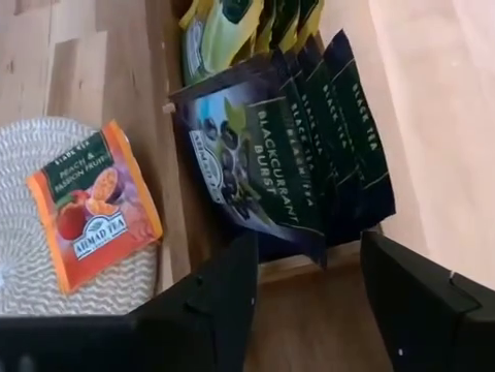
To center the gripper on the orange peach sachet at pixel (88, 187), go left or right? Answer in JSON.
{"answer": "left"}
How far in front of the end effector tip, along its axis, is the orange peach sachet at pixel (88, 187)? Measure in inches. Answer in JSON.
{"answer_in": 3.1}
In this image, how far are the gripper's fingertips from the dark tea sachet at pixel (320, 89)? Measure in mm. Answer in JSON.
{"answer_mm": 52}
